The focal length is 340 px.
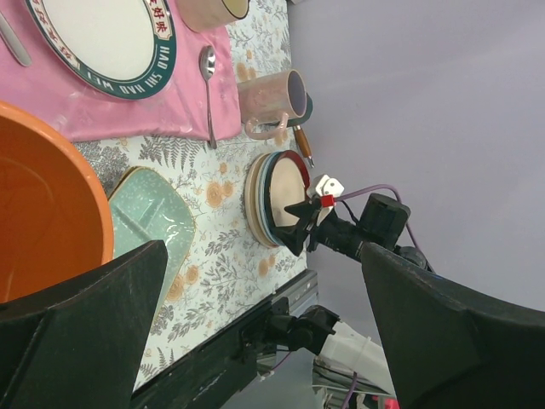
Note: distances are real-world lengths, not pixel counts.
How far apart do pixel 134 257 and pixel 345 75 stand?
2.804 feet

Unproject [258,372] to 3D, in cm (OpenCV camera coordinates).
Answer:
(-1.5, 34.1, 68.7)

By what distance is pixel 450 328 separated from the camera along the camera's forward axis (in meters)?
0.077

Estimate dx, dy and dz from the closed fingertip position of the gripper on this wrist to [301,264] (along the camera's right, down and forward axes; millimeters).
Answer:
(95, 132, 735)

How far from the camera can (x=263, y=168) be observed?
26.13 inches

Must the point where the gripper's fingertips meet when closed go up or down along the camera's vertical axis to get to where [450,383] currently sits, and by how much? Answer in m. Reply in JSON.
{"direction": "down", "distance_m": 0.023}

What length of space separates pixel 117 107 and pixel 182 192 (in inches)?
6.09

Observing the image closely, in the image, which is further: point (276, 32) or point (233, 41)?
point (276, 32)

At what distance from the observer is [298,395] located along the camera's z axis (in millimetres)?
850

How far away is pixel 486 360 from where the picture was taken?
65 mm

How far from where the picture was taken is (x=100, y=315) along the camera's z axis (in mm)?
91

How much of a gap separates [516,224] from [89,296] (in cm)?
85.5

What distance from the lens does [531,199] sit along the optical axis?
0.692m

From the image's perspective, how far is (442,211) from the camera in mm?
777

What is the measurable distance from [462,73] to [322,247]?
53.8cm

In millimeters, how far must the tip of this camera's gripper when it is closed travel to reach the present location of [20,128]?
147

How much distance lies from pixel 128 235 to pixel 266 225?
309mm

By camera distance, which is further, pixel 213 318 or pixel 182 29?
pixel 213 318

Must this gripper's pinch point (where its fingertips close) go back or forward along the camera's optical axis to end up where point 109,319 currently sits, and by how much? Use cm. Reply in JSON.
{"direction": "back", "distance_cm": 5.3}

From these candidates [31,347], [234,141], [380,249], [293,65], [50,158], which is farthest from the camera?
[293,65]

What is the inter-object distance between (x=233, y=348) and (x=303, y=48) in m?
0.762

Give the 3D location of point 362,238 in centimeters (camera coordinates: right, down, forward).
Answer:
(16.3, 5.1, 56.4)

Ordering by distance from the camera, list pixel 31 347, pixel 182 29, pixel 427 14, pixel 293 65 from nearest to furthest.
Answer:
pixel 31 347, pixel 182 29, pixel 427 14, pixel 293 65

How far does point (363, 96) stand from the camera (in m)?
0.838

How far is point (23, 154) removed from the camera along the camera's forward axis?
0.661 feet

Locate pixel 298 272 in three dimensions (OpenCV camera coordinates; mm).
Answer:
(85, 168, 872)

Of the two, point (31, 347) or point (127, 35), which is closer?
point (31, 347)
